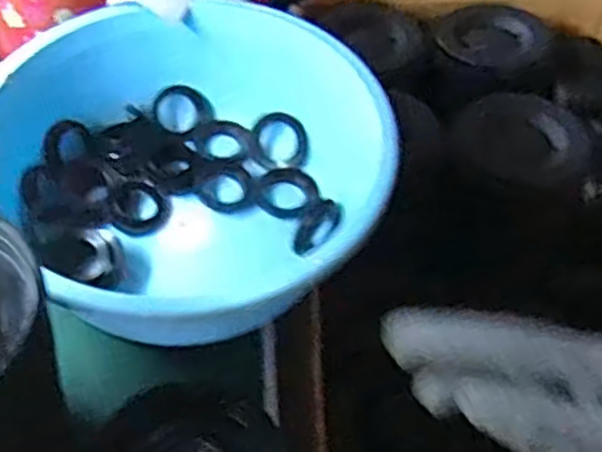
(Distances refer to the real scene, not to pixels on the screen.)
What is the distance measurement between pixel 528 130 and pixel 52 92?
55.5 centimetres

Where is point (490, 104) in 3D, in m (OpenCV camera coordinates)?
(0.224, -0.147, 0.945)

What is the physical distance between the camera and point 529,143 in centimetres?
93.6

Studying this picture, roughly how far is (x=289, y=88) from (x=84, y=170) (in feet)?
0.750

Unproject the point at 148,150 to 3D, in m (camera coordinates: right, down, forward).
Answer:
(-0.164, -0.082, 0.783)

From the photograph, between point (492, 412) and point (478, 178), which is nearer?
point (492, 412)

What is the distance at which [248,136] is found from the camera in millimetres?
812

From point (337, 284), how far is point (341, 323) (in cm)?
5.5

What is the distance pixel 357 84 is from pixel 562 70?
1.451ft

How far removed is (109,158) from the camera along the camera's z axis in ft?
2.511

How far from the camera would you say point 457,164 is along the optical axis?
987 millimetres

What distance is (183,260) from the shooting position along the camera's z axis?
71.3cm

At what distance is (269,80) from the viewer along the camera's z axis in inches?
30.61

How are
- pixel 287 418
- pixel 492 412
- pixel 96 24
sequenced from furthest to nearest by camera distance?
pixel 96 24 → pixel 287 418 → pixel 492 412

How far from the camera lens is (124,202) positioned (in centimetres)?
73.8

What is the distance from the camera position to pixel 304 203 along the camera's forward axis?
0.763 meters

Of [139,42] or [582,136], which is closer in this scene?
[139,42]

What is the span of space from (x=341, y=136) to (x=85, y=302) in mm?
324

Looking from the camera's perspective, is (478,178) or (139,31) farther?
(478,178)

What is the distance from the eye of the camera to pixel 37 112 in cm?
71.8

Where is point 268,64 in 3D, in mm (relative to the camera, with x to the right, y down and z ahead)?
(-35, -167, 769)

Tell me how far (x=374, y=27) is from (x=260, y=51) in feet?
1.002

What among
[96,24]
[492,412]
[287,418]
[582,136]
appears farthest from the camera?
[582,136]
